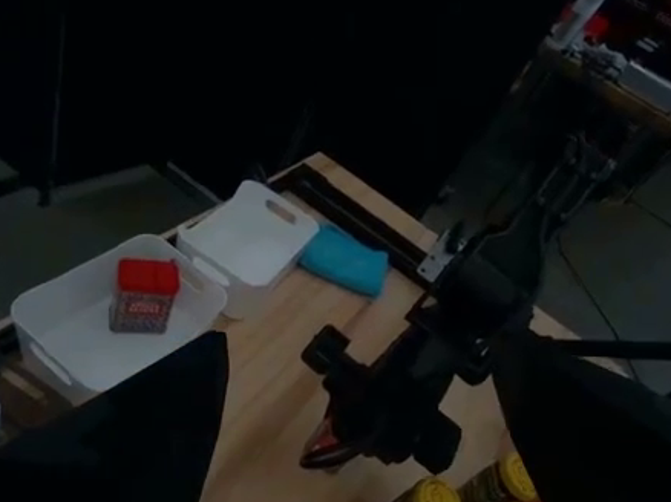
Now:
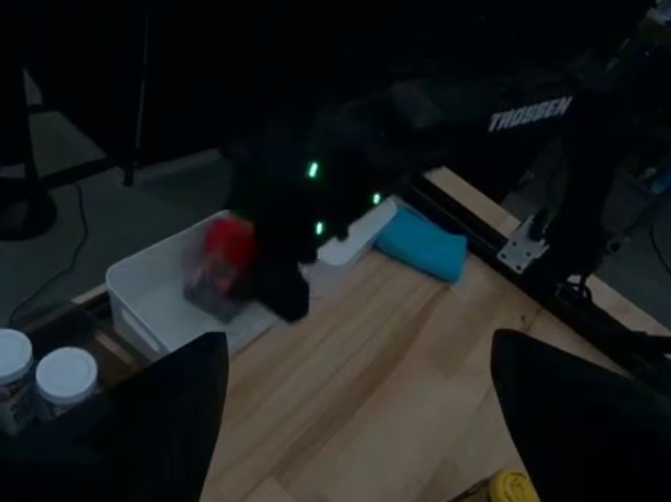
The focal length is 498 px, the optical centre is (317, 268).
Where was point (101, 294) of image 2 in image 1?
[6, 328]
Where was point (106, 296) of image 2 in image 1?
[11, 329]
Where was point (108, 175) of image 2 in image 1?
[20, 195]
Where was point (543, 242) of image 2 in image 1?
[457, 255]
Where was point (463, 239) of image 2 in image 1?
[384, 254]
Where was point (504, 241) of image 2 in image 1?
[423, 255]
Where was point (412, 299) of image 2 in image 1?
[337, 315]
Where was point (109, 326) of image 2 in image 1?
[16, 361]
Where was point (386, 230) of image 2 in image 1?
[309, 248]
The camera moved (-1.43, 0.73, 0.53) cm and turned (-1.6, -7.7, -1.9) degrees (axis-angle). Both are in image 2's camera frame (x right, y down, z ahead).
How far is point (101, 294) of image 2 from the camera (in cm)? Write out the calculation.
Same point in image 1: (6, 328)
Lens distortion: small
Without the rotation = (6, 328) rotated by (1.6, 7.7, 1.9) degrees = (92, 302)
Shift in x = 92 − 101 = -9 px, too small to triangulate
Depth by eye ≈ 51.2 cm
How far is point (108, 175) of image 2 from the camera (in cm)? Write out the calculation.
Same point in image 1: (20, 195)
Lens distortion: small
Without the rotation = (20, 195) rotated by (1.6, 7.7, 1.9) degrees = (106, 178)
Shift in y = 178 − 175 = 3 px, too small to triangulate
Depth by eye ≈ 184.4 cm
